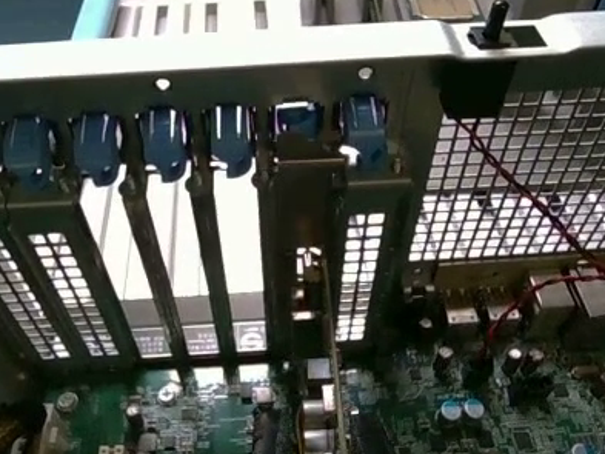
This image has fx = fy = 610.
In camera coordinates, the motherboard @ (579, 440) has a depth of 10 inches.
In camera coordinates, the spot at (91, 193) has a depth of 13 inches.
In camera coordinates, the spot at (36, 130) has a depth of 7 inches.
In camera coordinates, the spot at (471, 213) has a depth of 9 inches.
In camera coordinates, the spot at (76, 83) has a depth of 6 inches.
